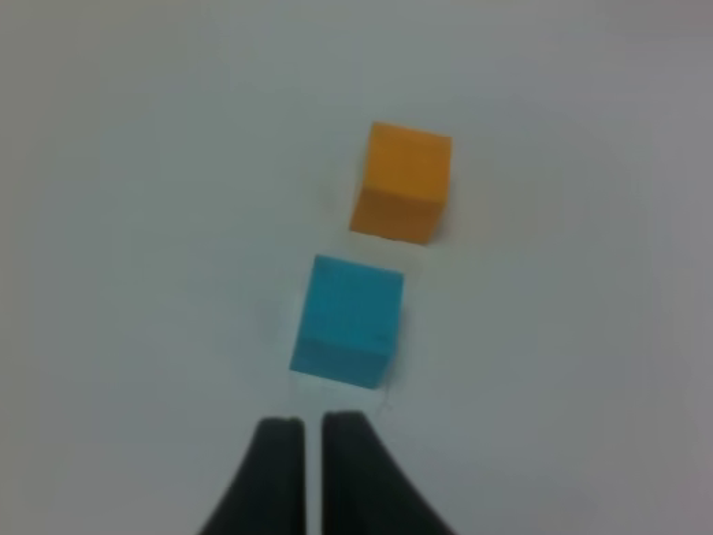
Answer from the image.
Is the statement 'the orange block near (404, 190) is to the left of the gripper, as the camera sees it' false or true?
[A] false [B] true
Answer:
A
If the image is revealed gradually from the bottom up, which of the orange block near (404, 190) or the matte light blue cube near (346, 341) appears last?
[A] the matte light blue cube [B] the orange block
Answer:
B
